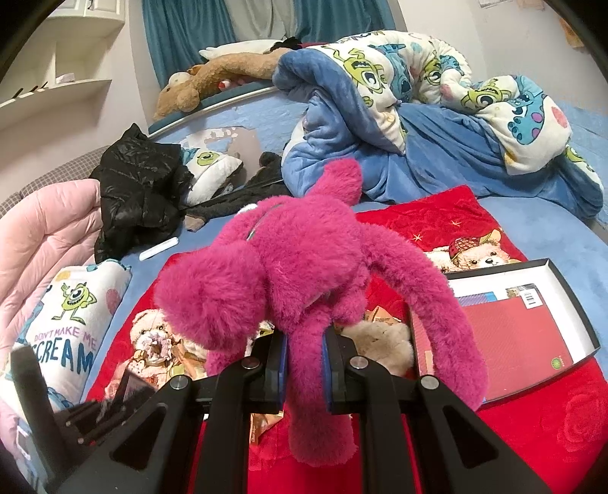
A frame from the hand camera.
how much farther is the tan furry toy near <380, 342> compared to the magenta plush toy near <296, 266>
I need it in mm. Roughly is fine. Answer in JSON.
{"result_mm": 155}
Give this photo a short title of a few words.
Magenta plush on a cluttered bed
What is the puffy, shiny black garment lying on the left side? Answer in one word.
Jacket
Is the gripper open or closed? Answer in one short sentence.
The gripper is partly open, with a finger on either side of the fuzzy toy.
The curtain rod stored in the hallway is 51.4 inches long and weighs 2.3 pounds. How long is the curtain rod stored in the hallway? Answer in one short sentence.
The curtain rod is 51.4 inches long.
